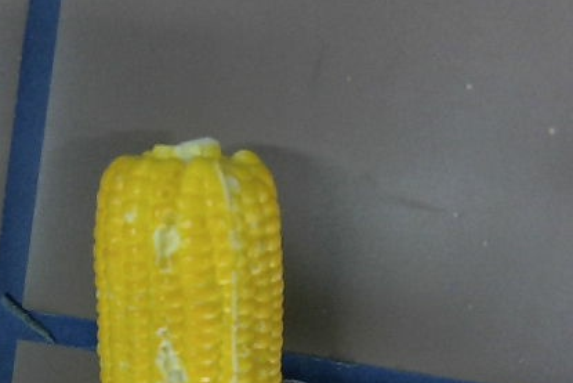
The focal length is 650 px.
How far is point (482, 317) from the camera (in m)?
0.21
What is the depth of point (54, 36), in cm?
19.2
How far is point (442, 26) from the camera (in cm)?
19.1
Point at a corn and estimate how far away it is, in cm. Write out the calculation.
Location: (192, 372)
Edges: (100, 366), (280, 366)
Span in the image = 280 − 100 = 180 px
True span ≈ 5.1 cm
Depth = focal length × true span ÷ span in the image = 650 × 5.1 ÷ 180 = 18.4 cm
